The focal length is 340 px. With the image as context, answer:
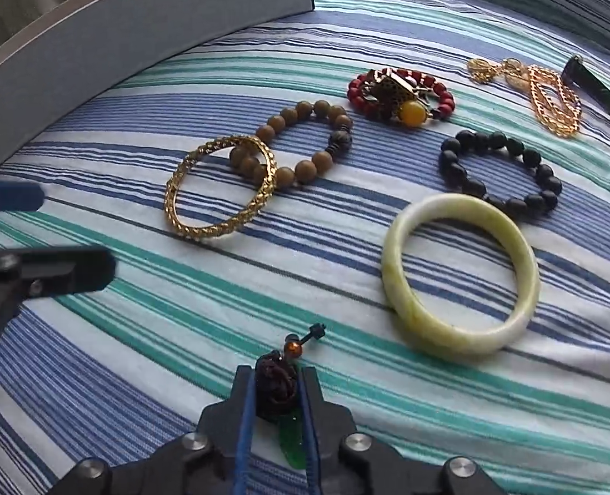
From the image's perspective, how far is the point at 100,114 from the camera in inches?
10.12

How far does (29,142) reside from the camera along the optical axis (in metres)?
0.263

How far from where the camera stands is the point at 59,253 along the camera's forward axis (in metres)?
0.084

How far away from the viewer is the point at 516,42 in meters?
0.284

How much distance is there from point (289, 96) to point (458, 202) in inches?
5.59

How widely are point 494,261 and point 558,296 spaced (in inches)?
1.60

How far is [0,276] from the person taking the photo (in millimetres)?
66

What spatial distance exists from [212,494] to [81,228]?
18.7 cm

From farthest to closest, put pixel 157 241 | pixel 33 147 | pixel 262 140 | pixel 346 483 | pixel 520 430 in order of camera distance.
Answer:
pixel 33 147, pixel 262 140, pixel 157 241, pixel 520 430, pixel 346 483

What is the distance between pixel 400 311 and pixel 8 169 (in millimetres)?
376

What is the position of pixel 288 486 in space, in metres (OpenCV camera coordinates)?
(-0.004, 0.089, 0.104)

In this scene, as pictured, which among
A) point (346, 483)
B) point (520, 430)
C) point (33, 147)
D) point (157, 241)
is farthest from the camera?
point (33, 147)

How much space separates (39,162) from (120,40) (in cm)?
14.2

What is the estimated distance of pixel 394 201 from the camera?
0.557ft

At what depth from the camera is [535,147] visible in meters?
0.189

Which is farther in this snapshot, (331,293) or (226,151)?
(226,151)

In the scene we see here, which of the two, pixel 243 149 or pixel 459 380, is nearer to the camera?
pixel 459 380

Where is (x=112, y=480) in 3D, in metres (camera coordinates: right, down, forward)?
(-0.044, 0.054, 0.056)

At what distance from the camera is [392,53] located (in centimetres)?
25.8

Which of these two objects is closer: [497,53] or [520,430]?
[520,430]

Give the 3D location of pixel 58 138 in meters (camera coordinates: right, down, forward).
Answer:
(-0.229, -0.111, 0.249)

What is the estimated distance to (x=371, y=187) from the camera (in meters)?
0.177

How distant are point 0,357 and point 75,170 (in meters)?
0.150
